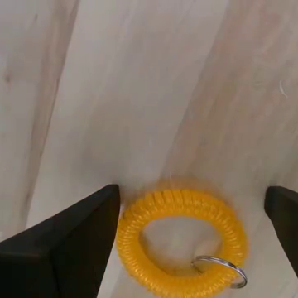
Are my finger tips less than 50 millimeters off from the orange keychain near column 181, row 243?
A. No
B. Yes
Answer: B
